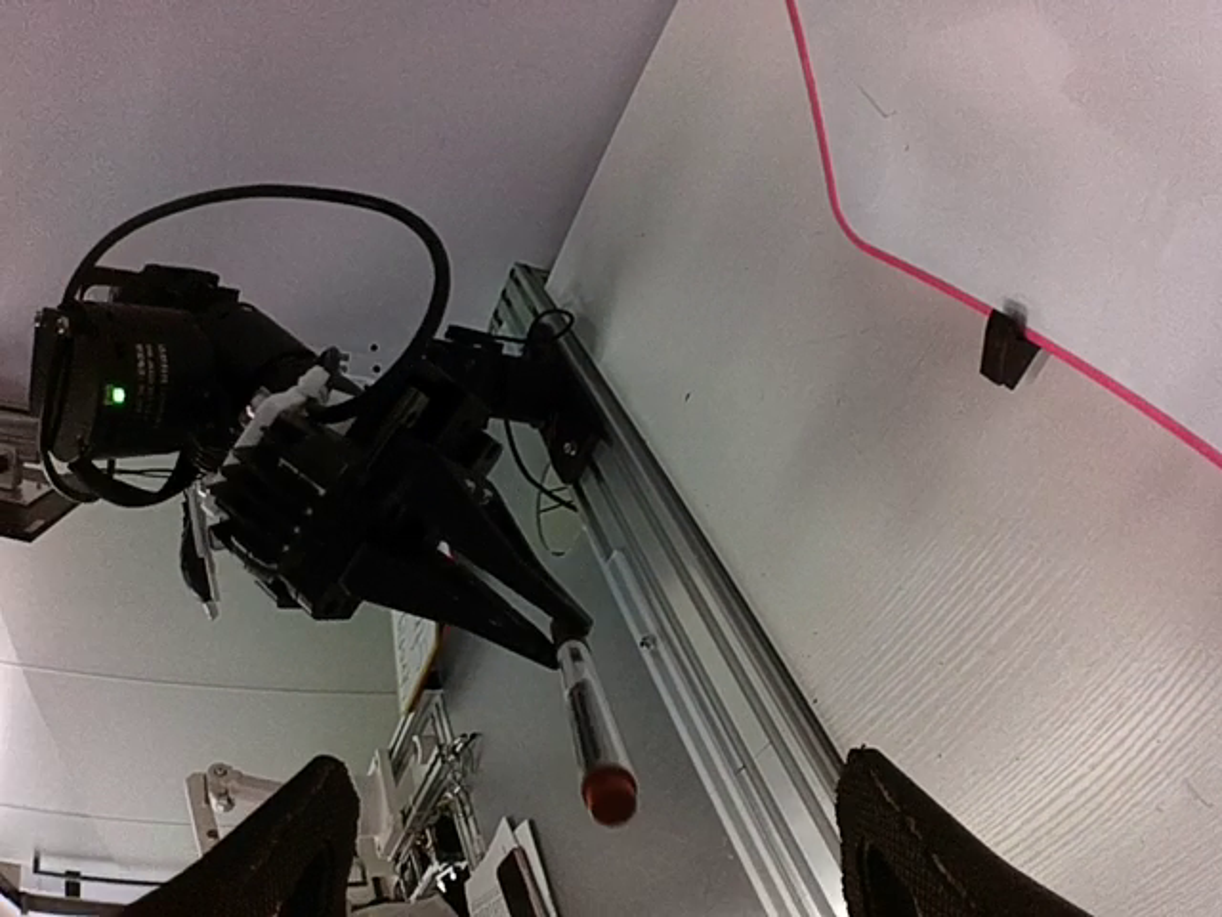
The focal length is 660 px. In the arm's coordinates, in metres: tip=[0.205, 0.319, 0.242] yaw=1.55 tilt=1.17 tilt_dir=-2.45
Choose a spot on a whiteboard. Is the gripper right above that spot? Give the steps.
Whiteboard: at (1020, 151)
Spot straight below the gripper: (1083, 667)
Gap right in the image ≈ 0.049 m (measured parallel to the ground, though from here the point appears left of the landing spot)
Gap up in the image ≈ 0.180 m
Image right, in the arm's axes = (cos(yaw), sin(yaw)) = (cos(1.55), sin(1.55)) = (0.021, 1.000)
Image up, in the arm's axes = (-sin(yaw), cos(yaw)) = (-1.000, 0.021)
Move = gap right × image right + gap up × image up = 0.049 × (0.021, 1.000) + 0.180 × (-1.000, 0.021) = (-0.179, 0.053) m
Target = tip + move = (0.205, 0.319) + (-0.179, 0.053) = (0.026, 0.372) m
Distance to move = √((-0.179)² + 0.053²) = 0.187 m
Lined up (within 0.02 m)? 0.187 ≥ 0.02, so no
